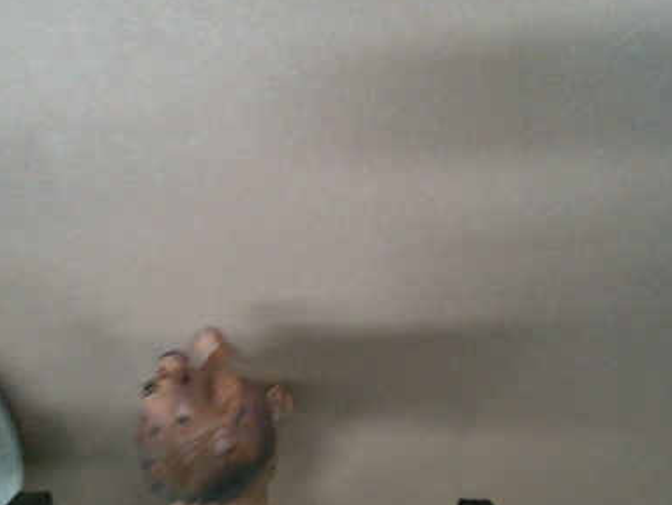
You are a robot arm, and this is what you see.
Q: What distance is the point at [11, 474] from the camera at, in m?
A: 0.236 m
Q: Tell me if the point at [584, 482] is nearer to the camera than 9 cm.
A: No
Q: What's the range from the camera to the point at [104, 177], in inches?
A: 8.4 in
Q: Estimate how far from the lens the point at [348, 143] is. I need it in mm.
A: 206 mm
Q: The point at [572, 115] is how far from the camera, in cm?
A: 20.1 cm
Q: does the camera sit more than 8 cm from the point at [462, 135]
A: Yes
